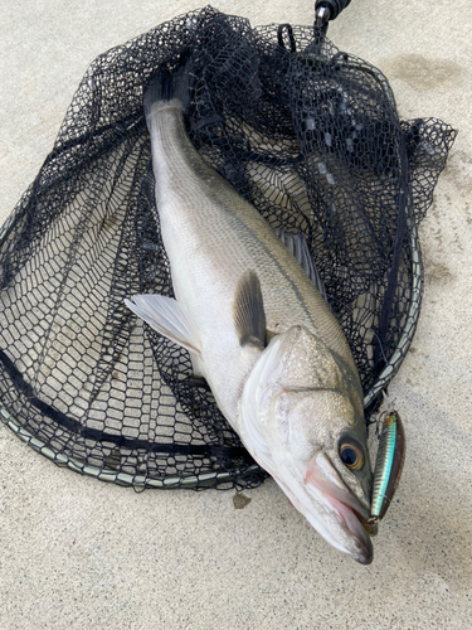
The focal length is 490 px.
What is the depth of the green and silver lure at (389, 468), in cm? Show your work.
Opposite edges: (394, 410), (377, 525)
Physical span ≈ 10.7 cm
Apparent span = √((394 − 377)² + (525 − 410)²) = 116 px
Depth = focal length × physical span ÷ apparent span = 490 × 10.7 ÷ 116 = 45.2 cm
